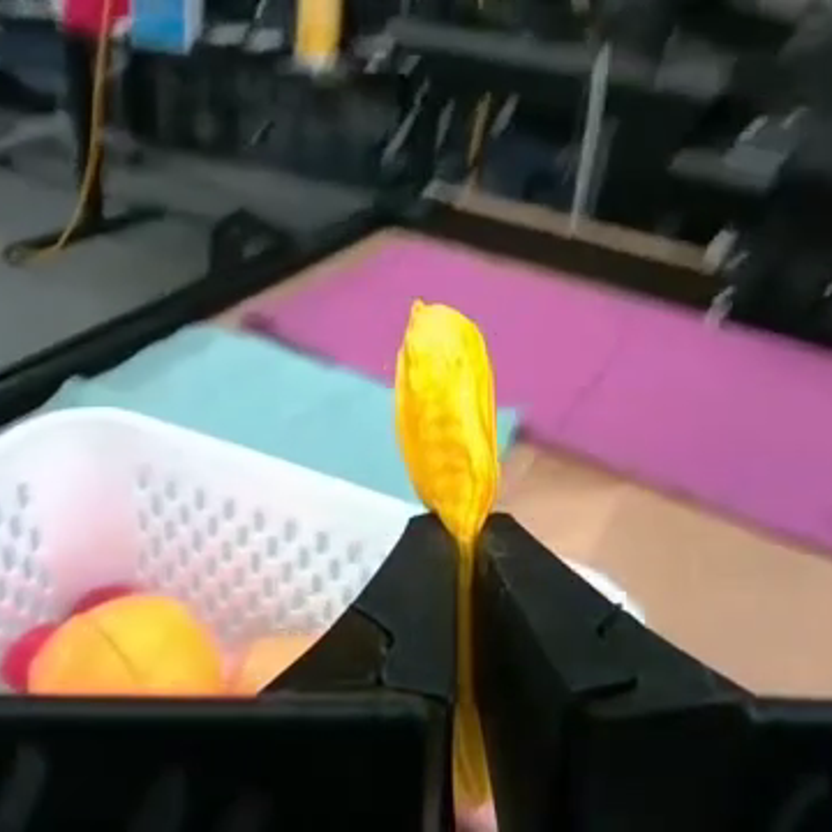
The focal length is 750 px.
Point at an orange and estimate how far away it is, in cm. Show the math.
Pixel: (132, 648)
Endpoints: (45, 644), (216, 644)
Apparent size = 216 − 45 = 171 px
Real size ≈ 4.8 cm
Depth = focal length × real size / apparent size = 750 × 4.8 / 171 = 21.1 cm
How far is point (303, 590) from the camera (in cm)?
24.5
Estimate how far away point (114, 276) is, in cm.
264.3
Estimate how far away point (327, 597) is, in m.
0.242
